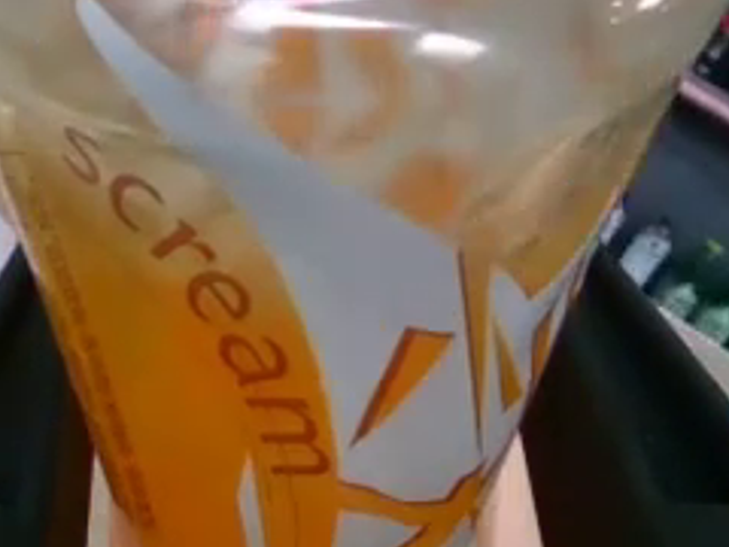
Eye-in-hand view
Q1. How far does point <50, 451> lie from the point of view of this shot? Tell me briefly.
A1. Maybe 83 millimetres.

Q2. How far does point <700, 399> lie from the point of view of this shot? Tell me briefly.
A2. Maybe 92 millimetres.

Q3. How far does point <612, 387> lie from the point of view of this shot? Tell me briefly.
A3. Maybe 95 millimetres.

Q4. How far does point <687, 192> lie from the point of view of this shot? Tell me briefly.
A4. Maybe 2130 millimetres.

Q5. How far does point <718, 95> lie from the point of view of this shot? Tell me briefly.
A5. Maybe 1907 millimetres.

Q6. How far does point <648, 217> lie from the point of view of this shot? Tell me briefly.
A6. Maybe 2164 millimetres.

